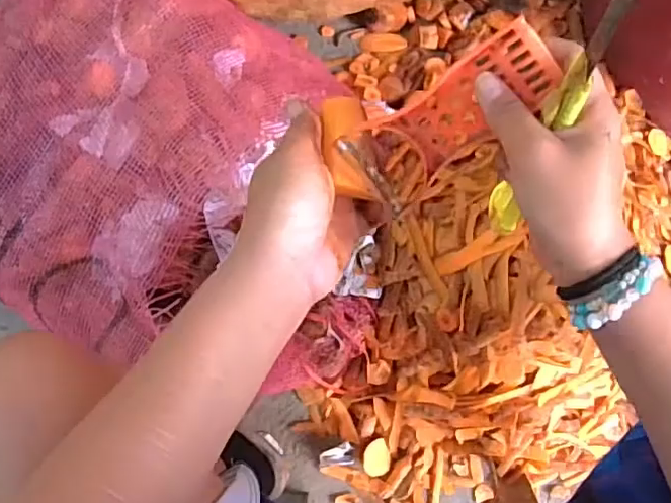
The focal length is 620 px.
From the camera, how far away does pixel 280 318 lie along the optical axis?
12.12 inches

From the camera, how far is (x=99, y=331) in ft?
2.277

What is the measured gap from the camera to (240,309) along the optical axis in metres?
0.297

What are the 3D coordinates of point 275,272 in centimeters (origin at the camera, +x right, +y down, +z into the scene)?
(-2.9, 1.0, 30.4)

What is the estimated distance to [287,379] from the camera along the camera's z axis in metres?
0.729

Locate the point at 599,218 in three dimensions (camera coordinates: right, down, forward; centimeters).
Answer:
(12.1, -1.8, 26.9)

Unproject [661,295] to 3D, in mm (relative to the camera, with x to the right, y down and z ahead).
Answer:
(155, 17, 266)

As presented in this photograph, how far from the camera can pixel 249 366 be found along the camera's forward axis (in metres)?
0.304

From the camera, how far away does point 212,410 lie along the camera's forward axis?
0.967ft

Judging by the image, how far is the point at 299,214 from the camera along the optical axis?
0.307m

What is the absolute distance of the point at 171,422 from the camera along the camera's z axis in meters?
0.281

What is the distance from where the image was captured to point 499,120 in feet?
0.955
